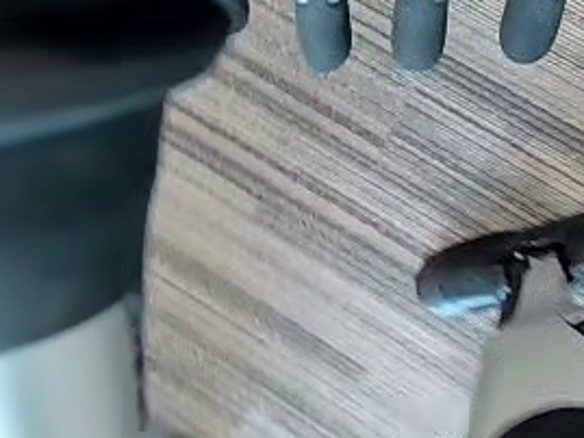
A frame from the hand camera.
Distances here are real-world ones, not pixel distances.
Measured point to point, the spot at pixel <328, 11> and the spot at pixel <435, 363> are 52.8 cm apart.
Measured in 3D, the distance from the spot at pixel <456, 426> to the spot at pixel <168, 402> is 32.4 cm.
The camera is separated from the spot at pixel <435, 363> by 63.6 cm.
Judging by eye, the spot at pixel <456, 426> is 63.8 cm from the camera.
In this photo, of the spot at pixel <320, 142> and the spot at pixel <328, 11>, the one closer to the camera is the spot at pixel <328, 11>.
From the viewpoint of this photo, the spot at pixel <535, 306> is 48.0 cm away.
